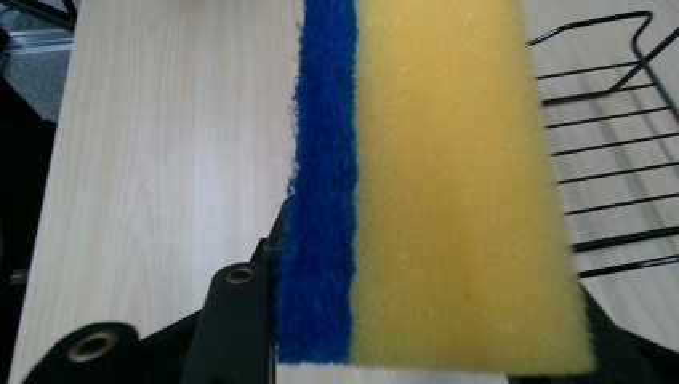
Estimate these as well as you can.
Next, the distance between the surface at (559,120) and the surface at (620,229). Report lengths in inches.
My estimate is 3.3in.
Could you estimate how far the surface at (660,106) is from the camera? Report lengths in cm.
I'd estimate 25.1cm.
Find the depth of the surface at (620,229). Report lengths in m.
The surface at (620,229) sits about 0.220m away.
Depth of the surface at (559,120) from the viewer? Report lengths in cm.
Roughly 25.0cm from the viewpoint.
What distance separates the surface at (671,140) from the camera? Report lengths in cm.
The camera is 24.0cm from the surface at (671,140).
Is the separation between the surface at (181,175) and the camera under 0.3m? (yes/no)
yes
